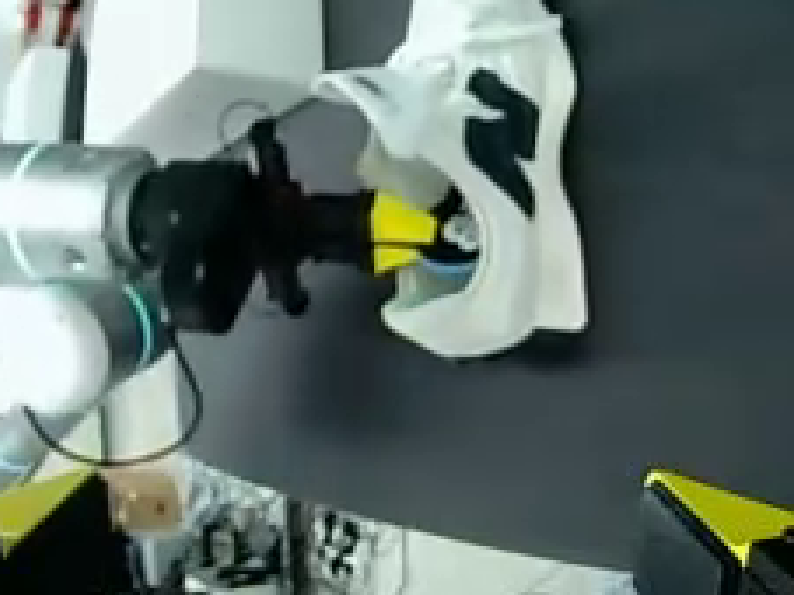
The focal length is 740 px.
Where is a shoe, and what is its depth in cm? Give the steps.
Position in the image: (470, 99)
Opposite edges: (365, 180), (564, 126)
Span in pixels = sqrt((564 - 365)^2 + (180 - 126)^2) = 206 px
Actual span: about 13.5 cm
Distance from the camera = focal length * actual span / span in pixels = 740 * 13.5 / 206 = 48.5 cm
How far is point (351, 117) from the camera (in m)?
0.683
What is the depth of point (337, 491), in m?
0.661
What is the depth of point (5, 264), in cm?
48.0
